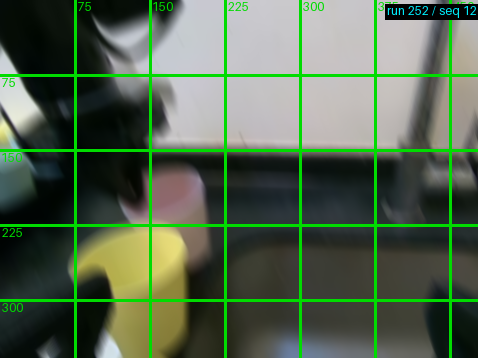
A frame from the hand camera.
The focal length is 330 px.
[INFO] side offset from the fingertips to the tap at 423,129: Right: 164 millimetres.
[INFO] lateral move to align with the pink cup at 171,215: Left: 90 millimetres.
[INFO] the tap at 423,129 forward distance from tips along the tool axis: 277 millimetres.
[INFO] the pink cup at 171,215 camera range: 283 millimetres.
